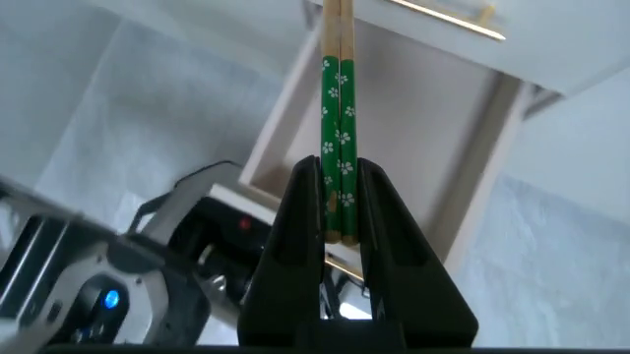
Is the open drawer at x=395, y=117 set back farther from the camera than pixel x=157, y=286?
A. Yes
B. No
A.
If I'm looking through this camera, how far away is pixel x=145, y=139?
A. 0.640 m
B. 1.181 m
B.
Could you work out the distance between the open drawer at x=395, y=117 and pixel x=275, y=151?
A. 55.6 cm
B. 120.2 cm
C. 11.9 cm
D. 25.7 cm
D.
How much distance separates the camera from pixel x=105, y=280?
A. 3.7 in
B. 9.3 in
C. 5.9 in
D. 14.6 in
D.
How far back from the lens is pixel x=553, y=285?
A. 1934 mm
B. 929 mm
B.
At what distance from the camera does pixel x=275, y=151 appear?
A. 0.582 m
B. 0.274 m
A.
